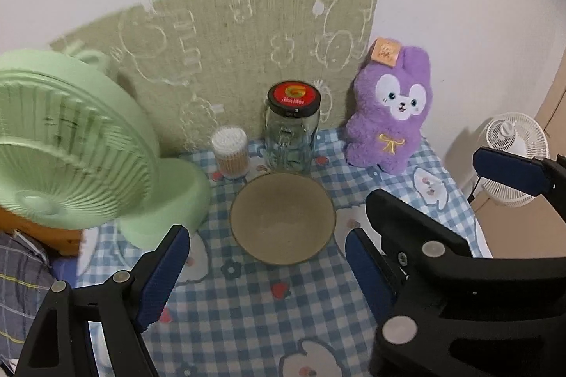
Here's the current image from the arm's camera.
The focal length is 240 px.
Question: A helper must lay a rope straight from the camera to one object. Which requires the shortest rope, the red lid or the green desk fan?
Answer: the green desk fan

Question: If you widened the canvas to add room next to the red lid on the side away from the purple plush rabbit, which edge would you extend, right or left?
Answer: left

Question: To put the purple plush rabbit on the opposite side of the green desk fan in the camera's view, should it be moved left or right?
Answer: left

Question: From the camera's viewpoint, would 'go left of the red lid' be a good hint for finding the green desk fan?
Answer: yes

